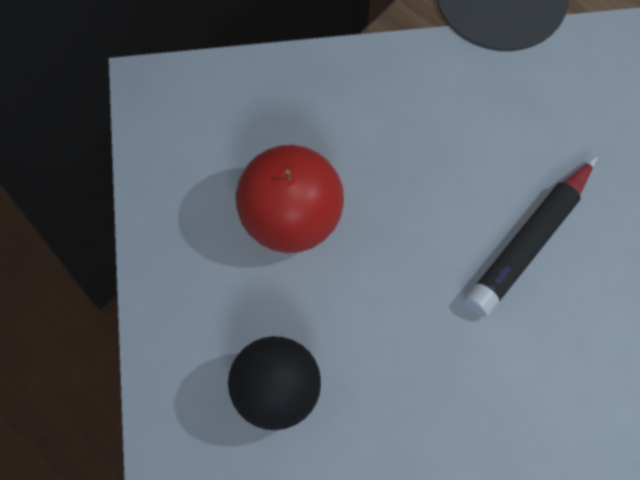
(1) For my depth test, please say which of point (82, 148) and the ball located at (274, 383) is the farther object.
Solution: point (82, 148)
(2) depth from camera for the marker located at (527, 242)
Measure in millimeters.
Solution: ~625 mm
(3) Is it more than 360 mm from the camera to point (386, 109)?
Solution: yep
